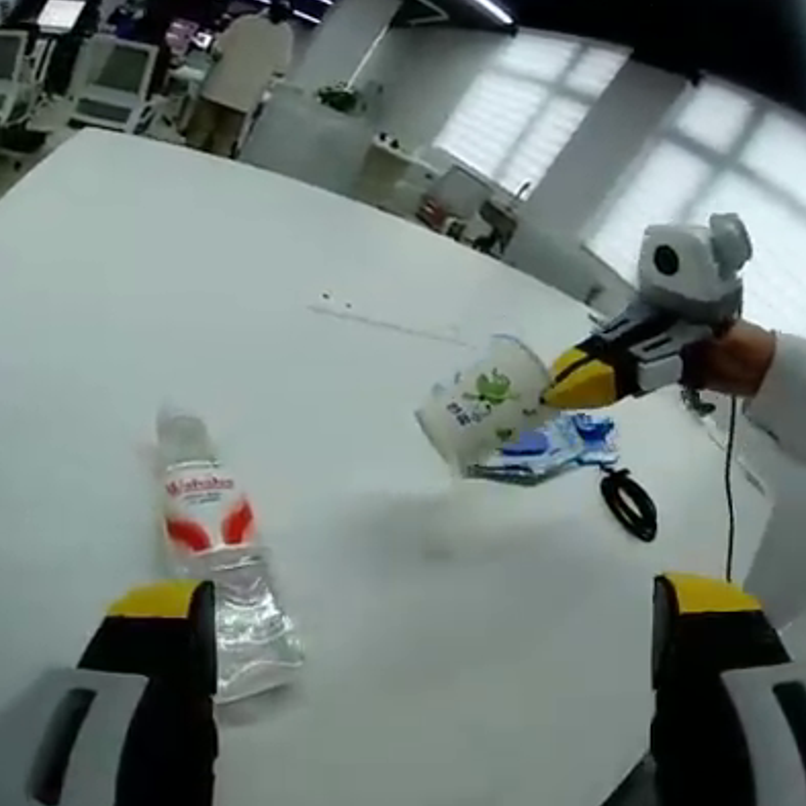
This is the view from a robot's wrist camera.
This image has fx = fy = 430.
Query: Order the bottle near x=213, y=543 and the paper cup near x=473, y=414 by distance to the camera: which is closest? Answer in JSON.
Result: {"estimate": "bottle"}
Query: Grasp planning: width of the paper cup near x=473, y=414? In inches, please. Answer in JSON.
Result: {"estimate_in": 2.2}
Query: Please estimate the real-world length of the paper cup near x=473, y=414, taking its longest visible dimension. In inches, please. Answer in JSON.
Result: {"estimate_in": 3.5}
